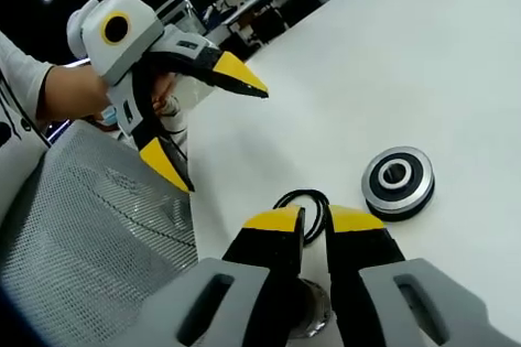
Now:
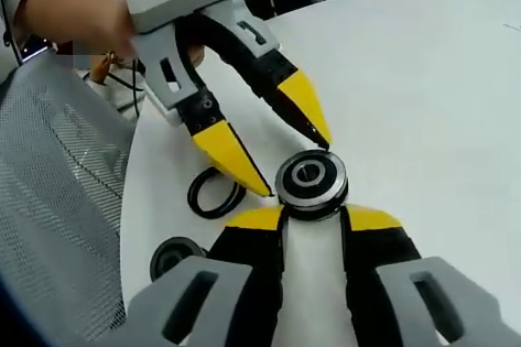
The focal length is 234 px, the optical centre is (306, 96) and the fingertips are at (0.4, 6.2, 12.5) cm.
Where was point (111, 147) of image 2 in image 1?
[165, 198]
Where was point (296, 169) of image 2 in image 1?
[382, 171]
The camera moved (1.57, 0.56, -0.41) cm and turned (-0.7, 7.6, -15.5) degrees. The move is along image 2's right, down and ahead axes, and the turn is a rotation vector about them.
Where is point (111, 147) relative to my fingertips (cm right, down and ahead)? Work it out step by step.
Match in image 1: (165, 198)
Lens distortion: too large to triangulate
Depth by eye: about 21.5 cm
Right of the camera: about -24.7 cm
Down from the camera: about 6.4 cm
Offset = (right, down, depth) - fingertips = (-24.7, 6.4, 21.5) - (0.4, 6.2, 12.5) = (-25.1, 0.2, 9.0) cm
If I closed now, would that point be between the fingertips? no
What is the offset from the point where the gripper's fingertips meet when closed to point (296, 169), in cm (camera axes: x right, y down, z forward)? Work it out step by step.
Match in image 1: (382, 171)
Lens distortion: too large to triangulate
Depth by eye: about 13.1 cm
Right of the camera = (x - centre x) * depth / focal length = (296 - 306) * 13.1 / 234 = -0.6 cm
Down from the camera = (y - centre y) * depth / focal length = (169 - 96) * 13.1 / 234 = 4.1 cm
Offset = (right, down, depth) - fingertips = (-0.6, 4.1, 13.1) - (0.4, 6.2, 12.5) = (-1.0, -2.1, 0.6) cm
If I closed now, would that point be between the fingertips? no
